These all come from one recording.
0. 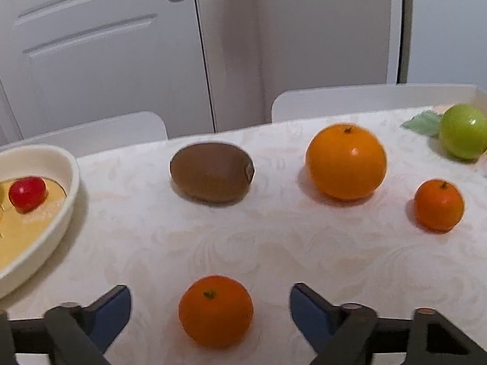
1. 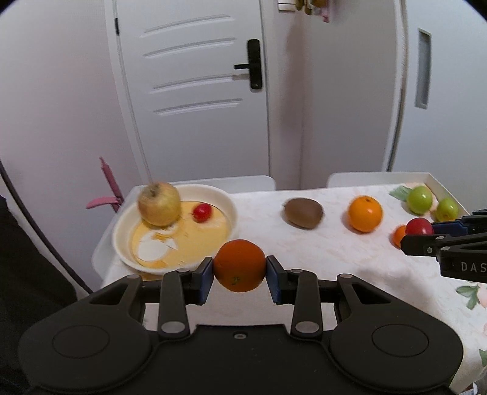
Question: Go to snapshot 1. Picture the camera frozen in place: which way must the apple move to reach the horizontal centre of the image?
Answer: Left

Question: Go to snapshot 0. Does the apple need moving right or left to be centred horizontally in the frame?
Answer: Left

